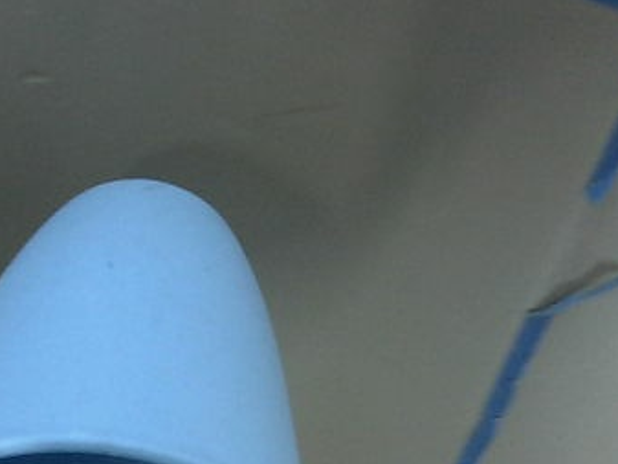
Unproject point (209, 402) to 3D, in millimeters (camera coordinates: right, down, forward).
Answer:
(-17, 29, 143)

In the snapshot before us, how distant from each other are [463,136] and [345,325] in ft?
0.245

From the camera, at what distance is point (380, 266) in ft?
0.966

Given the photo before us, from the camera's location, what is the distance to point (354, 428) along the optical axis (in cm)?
31.1

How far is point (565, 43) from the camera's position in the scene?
285mm

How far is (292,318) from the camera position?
11.54 inches

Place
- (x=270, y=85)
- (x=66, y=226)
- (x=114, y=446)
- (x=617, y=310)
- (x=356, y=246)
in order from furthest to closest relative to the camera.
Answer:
(x=617, y=310)
(x=356, y=246)
(x=270, y=85)
(x=66, y=226)
(x=114, y=446)

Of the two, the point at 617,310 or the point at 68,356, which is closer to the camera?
the point at 68,356

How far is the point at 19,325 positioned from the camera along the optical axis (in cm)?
15.2

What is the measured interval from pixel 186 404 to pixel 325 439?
179 mm

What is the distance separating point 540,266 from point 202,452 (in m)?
0.202

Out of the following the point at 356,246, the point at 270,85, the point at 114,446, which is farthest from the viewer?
the point at 356,246

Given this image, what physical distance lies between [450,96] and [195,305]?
145mm

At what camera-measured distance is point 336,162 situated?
0.921 ft

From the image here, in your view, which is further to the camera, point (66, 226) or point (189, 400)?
point (66, 226)

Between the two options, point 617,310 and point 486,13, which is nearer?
point 486,13

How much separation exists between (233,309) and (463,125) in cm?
13.7

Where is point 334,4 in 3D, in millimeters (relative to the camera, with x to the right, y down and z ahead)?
(7, -69, 266)

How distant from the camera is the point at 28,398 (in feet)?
0.431

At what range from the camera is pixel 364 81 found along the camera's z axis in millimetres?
275

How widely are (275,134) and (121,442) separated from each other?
16.2 centimetres

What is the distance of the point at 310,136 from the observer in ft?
0.907

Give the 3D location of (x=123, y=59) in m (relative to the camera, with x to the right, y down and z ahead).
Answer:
(-0.056, -0.052, 0.258)
